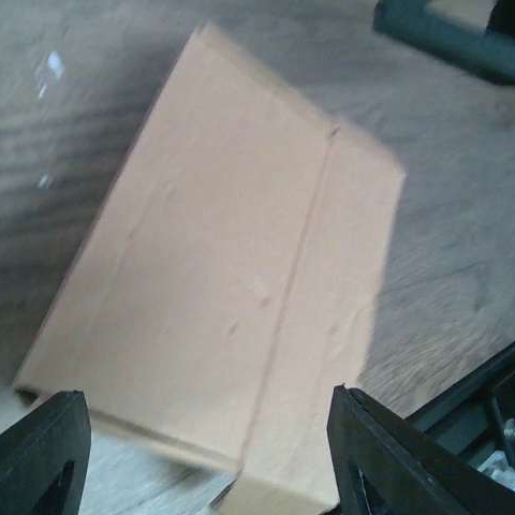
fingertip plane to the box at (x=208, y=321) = 2.9 inches
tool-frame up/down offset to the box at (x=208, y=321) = 0.9 inches down
